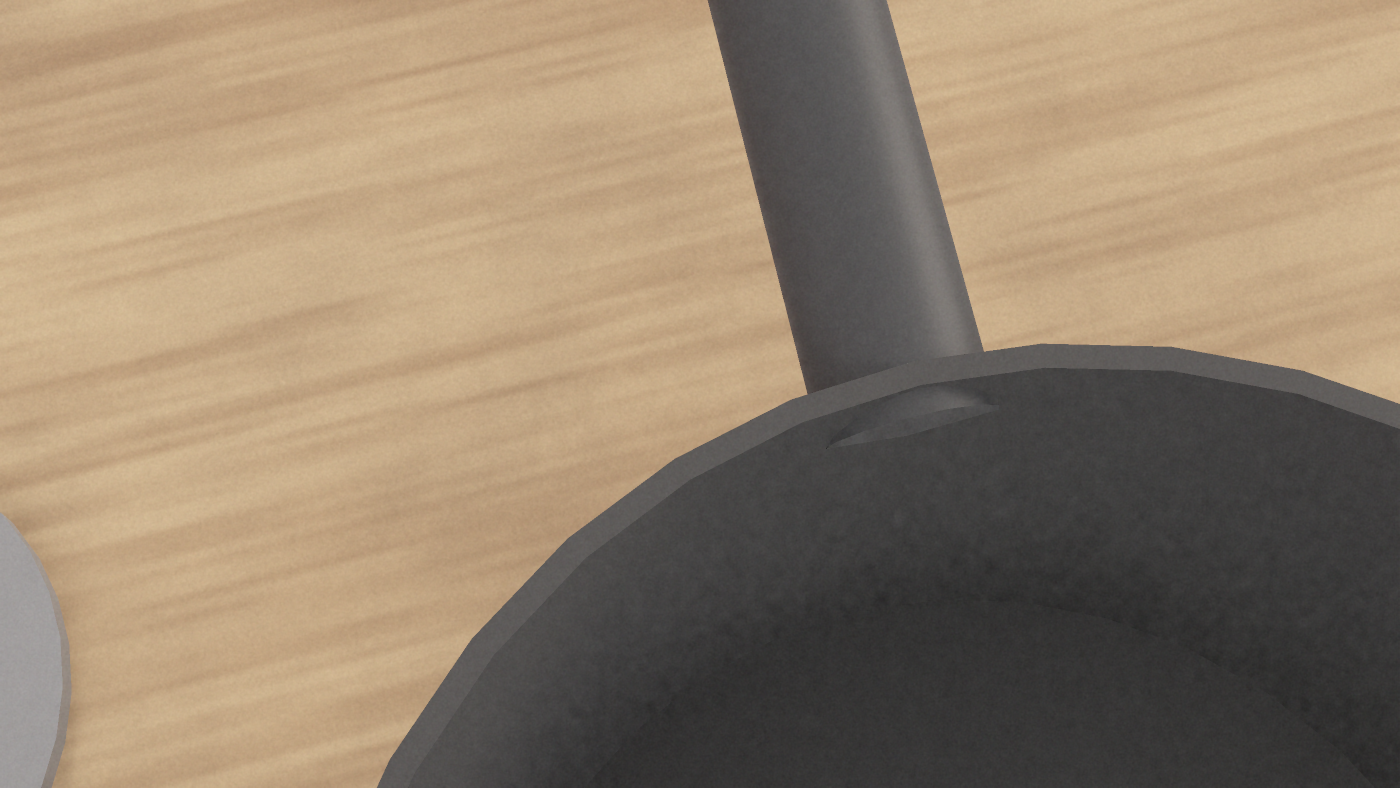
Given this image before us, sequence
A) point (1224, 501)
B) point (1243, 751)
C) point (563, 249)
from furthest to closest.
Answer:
1. point (563, 249)
2. point (1243, 751)
3. point (1224, 501)

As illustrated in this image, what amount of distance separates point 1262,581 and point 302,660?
151 millimetres

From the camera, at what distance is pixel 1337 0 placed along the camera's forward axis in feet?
1.035

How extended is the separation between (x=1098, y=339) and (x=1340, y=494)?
9.3 cm

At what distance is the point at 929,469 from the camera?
0.208m

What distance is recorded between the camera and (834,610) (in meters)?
0.260

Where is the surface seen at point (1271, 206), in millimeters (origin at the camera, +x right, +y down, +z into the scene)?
(106, -35, 298)

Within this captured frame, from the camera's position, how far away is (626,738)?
256mm

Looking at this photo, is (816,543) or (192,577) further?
(192,577)

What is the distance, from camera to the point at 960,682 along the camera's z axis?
26.0cm

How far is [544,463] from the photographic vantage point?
0.279 meters

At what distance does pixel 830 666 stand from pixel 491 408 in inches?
2.93

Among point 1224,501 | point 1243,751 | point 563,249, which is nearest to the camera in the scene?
point 1224,501

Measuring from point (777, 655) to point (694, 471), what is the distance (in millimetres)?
92

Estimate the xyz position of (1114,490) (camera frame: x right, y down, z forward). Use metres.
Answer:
(0.056, 0.013, 0.216)

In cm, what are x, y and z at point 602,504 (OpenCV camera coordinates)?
(-1.7, 1.9, 27.6)

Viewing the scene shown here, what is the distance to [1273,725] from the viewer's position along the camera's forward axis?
0.846ft

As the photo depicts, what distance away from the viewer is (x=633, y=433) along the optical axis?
0.281m

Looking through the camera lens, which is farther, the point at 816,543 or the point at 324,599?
the point at 324,599

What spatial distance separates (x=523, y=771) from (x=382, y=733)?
0.058 m

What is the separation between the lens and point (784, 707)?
0.849 feet

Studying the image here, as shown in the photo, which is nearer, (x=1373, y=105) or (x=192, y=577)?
(x=192, y=577)

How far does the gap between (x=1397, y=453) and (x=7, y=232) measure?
0.239 meters
